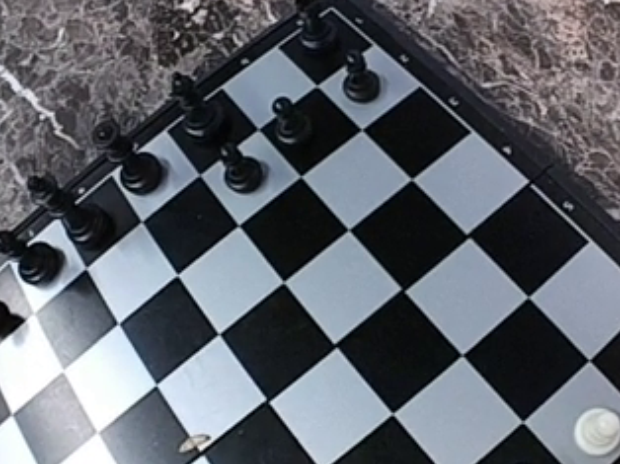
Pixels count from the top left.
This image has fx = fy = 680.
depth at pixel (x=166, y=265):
10.6 in
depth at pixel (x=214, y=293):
10.2 in
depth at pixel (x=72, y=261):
11.1 in
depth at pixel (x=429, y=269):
9.6 in
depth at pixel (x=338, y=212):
10.3 in
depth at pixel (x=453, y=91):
10.7 in
